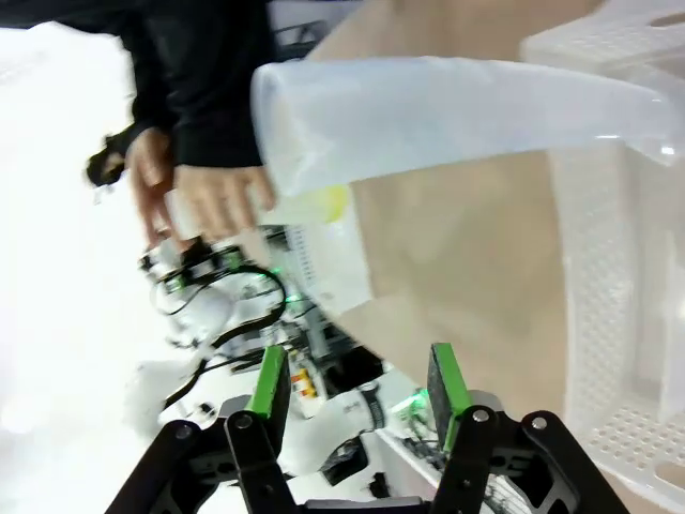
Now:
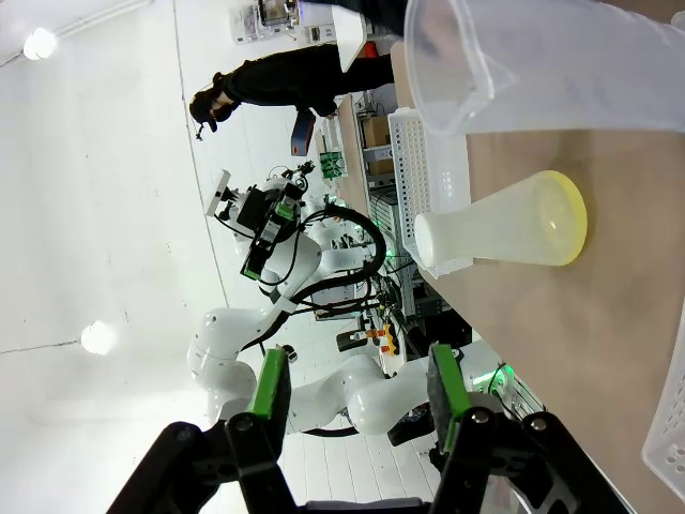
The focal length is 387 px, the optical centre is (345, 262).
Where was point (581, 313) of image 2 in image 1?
[479, 327]
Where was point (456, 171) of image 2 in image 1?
[345, 212]
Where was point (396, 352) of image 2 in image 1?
[316, 394]
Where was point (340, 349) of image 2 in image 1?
hidden
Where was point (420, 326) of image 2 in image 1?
[335, 365]
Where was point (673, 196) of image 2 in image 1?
[548, 206]
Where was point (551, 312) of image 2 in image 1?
[452, 331]
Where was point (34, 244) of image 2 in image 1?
out of view
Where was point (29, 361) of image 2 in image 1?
out of view
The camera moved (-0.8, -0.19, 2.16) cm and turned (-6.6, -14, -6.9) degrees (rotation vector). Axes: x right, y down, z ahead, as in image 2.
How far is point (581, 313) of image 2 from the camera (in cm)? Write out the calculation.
In image 1: (479, 327)
Lens distortion: too large to triangulate
Depth ~ 37.3 cm
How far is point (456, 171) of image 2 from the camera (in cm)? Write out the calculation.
In image 1: (345, 212)
Lens distortion: small
Without the rotation = (345, 212) rotated by (6.6, 14, 6.9) degrees = (452, 170)
Disparity in x = 452 - 456 = -4 px, too small to triangulate
Depth ~ 59.8 cm
